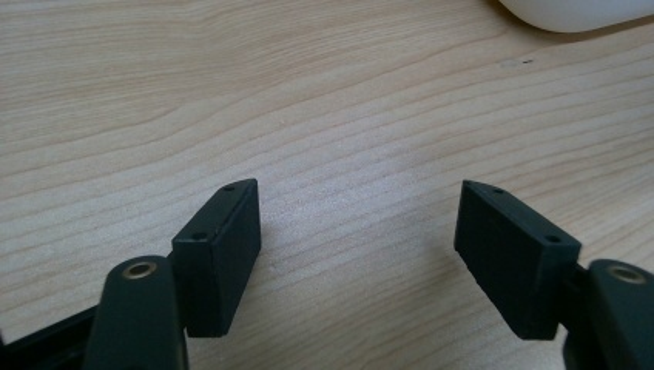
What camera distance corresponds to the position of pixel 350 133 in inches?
5.18

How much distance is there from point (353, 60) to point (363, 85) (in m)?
0.01

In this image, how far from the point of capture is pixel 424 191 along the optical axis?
0.12m

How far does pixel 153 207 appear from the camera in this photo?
11.3 centimetres

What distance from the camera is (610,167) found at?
0.433ft

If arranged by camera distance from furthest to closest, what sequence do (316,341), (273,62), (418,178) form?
(273,62), (418,178), (316,341)

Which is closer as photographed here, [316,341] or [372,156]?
[316,341]

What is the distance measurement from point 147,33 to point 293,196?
0.347 ft

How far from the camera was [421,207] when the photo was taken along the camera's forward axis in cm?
11.9

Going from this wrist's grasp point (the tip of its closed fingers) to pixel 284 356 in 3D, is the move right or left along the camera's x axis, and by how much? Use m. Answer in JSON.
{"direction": "left", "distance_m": 0.022}

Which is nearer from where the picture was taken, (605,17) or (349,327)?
(349,327)

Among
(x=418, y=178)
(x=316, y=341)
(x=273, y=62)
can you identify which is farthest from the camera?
(x=273, y=62)

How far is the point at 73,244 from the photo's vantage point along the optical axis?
0.11 meters

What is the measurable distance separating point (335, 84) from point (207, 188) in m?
0.07

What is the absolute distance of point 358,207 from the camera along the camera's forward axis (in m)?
0.12

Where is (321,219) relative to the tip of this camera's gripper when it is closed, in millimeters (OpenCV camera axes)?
(-11, 4, 1)

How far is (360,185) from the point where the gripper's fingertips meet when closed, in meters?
0.01

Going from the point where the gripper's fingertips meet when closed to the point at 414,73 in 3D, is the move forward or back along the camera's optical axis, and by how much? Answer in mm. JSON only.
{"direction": "forward", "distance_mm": 35}

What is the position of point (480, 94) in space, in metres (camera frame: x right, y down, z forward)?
(0.067, -0.040, 0.145)

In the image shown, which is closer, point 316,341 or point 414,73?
point 316,341

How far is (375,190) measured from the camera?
12.1cm

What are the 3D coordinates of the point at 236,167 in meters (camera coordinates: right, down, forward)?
(-0.033, -0.007, 0.122)

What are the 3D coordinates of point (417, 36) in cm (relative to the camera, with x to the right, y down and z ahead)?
(4.3, -7.2, 16.0)

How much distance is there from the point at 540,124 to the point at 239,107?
0.410ft

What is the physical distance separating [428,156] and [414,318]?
0.196 feet

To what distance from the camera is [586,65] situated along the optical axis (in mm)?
159

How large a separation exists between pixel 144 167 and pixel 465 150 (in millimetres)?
121
